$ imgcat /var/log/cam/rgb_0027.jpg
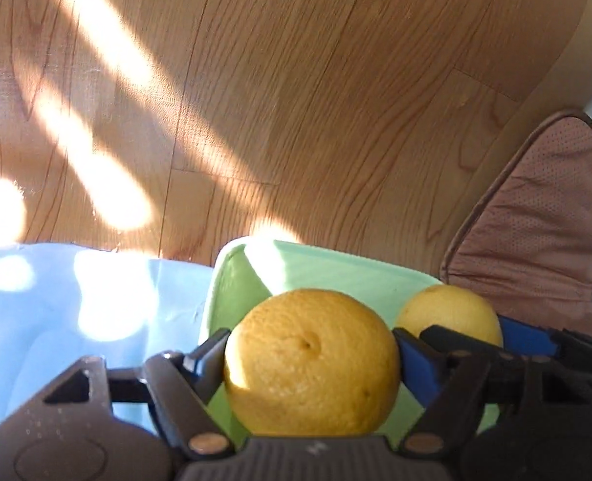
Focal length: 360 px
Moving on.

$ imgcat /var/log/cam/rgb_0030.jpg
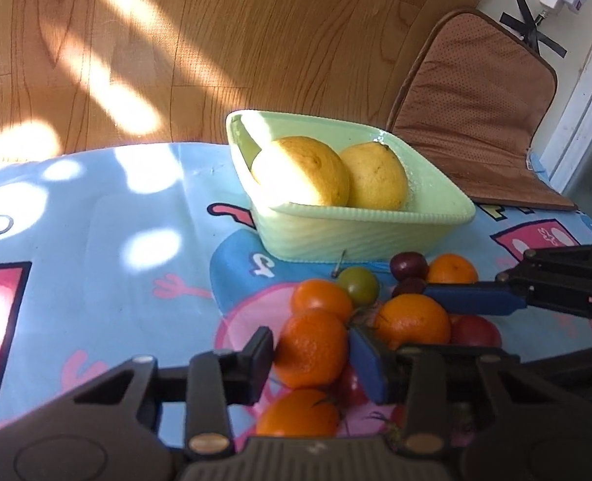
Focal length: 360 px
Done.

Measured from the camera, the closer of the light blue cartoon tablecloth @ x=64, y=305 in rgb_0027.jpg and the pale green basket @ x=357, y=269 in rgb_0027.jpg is the light blue cartoon tablecloth.
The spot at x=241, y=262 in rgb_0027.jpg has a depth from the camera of 224 millimetres.
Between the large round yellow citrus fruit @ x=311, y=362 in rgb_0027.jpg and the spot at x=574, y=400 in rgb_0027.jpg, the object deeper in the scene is the large round yellow citrus fruit @ x=311, y=362 in rgb_0027.jpg.
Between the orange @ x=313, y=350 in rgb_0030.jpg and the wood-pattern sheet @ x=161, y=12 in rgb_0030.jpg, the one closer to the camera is the orange.
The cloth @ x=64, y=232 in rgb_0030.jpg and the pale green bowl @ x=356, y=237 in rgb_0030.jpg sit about 197 millimetres from each other.
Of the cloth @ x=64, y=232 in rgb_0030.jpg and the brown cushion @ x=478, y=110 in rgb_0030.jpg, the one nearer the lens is the cloth.
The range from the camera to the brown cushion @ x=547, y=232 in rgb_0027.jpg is 364 millimetres.
